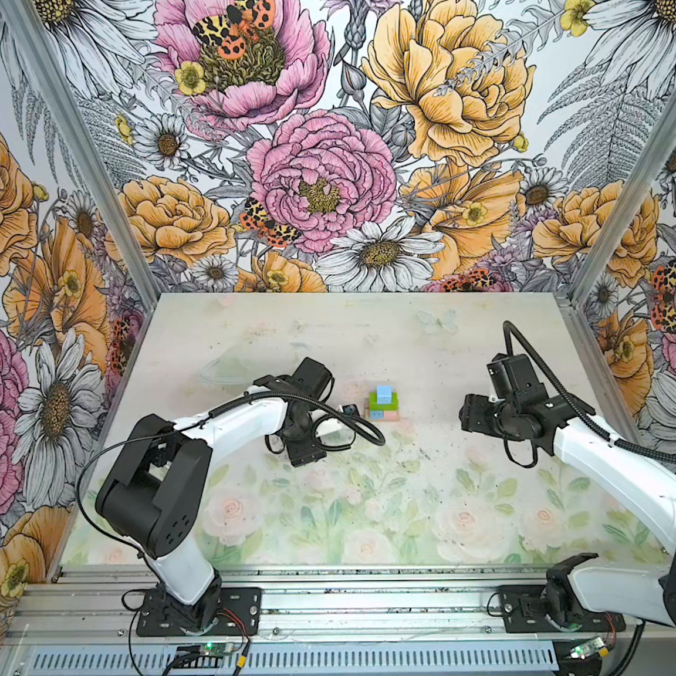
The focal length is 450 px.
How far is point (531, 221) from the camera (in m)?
1.10
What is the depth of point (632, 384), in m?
1.05
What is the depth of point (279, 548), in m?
0.82
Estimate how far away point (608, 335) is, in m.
1.16
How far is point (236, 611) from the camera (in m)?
0.74
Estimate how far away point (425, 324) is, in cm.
117.2
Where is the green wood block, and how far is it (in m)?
(373, 404), 0.949 m
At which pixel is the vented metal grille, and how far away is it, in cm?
(44, 660), 71.0 cm
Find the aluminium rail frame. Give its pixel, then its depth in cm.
(340, 604), 77.9 cm
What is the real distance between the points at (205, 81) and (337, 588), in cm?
96.3
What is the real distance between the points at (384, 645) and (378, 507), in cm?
22.2
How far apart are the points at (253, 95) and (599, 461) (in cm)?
85.6
